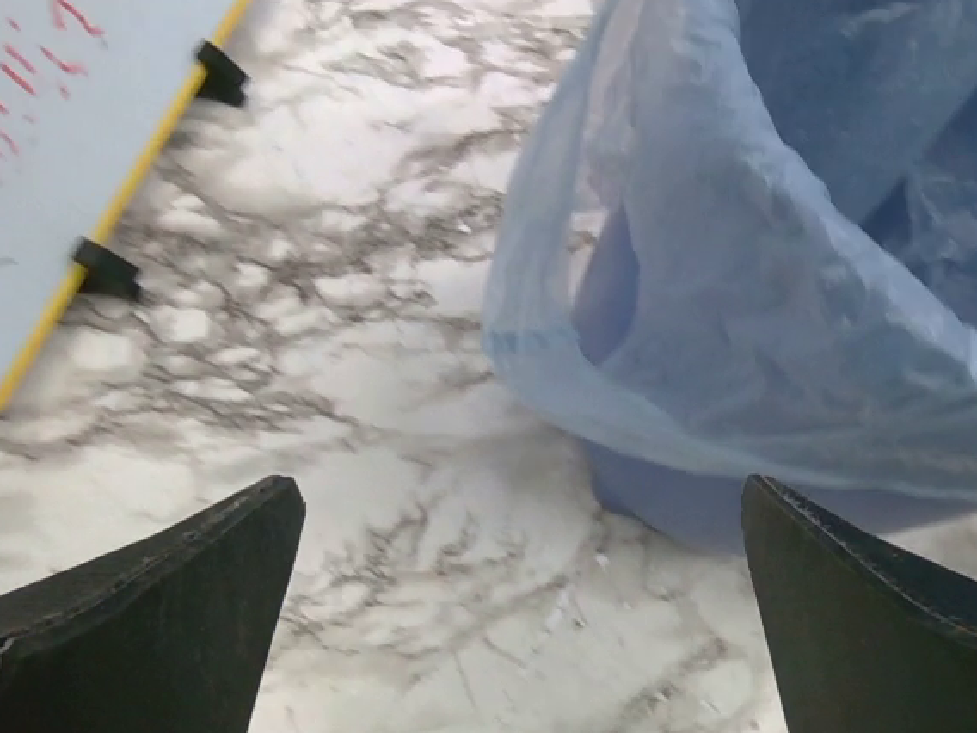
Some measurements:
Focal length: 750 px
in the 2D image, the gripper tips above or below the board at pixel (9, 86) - below
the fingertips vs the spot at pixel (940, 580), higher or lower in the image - higher
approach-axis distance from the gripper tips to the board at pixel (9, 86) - 26.0 centimeters
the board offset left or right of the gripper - left 25.2 centimeters
